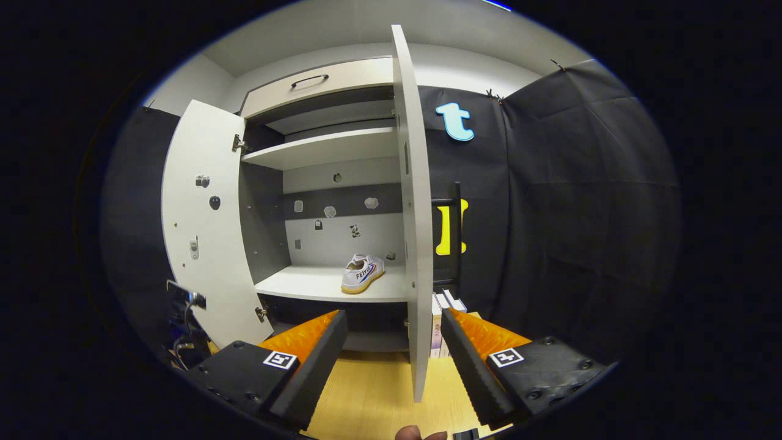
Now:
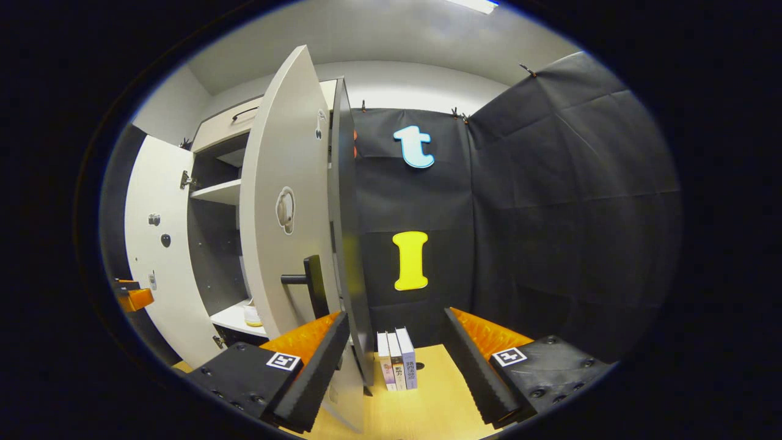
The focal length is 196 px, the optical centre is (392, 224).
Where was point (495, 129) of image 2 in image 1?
[529, 112]
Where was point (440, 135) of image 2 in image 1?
[478, 113]
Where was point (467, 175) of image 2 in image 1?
[503, 151]
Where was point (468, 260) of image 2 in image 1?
[503, 231]
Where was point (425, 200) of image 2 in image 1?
[466, 171]
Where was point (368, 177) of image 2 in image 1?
hidden
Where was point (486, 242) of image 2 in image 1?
[519, 214]
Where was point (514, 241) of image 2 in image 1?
[546, 213]
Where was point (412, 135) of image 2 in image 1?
[453, 111]
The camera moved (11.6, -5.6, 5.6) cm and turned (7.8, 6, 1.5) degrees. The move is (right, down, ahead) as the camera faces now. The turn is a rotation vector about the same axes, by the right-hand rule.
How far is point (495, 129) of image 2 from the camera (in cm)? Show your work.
Match in image 1: (529, 112)
Lens distortion: too large to triangulate
Depth by eye ≈ 78.6 cm
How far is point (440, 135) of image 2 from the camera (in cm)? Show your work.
Match in image 1: (478, 113)
Lens distortion: too large to triangulate
Depth by eye ≈ 101.2 cm
